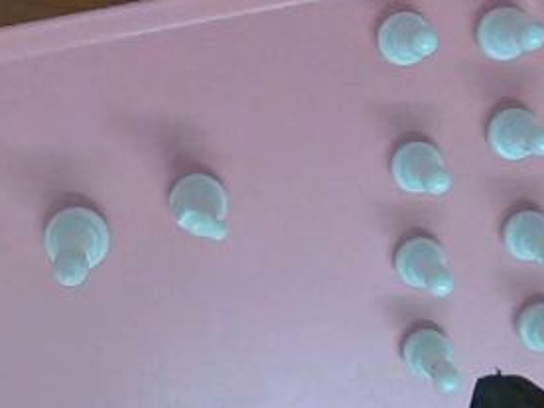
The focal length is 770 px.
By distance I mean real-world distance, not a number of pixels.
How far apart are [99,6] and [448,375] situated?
15.5 centimetres

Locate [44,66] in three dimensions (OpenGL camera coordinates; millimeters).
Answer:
(-68, 41, -223)

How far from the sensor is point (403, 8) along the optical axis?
23.4cm

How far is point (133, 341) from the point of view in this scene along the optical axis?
0.25 meters

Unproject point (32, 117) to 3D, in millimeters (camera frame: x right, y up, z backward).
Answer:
(-72, 26, -226)

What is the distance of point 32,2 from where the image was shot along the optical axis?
22.1 centimetres

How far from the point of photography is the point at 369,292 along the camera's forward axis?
257 mm

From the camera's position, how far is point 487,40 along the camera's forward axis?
0.24 meters

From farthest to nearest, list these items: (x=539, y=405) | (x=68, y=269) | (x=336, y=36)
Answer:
(x=336, y=36)
(x=68, y=269)
(x=539, y=405)

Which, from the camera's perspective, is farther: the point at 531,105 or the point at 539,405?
the point at 531,105

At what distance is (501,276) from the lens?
10.30 inches

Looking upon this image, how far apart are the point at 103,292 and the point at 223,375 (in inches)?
1.91

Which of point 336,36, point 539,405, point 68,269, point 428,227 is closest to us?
point 539,405

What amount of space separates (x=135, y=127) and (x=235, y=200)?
0.127ft

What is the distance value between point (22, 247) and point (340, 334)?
0.11 m

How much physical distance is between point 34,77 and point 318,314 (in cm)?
11.7

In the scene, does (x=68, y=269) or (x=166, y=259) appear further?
(x=166, y=259)

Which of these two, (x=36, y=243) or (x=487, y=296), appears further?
(x=487, y=296)

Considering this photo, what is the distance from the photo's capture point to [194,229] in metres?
0.21

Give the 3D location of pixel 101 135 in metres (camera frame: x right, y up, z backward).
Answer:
(-0.052, 0.021, -0.231)

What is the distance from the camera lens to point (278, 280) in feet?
0.82

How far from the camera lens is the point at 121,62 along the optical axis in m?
0.23

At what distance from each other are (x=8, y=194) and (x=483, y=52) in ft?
0.50
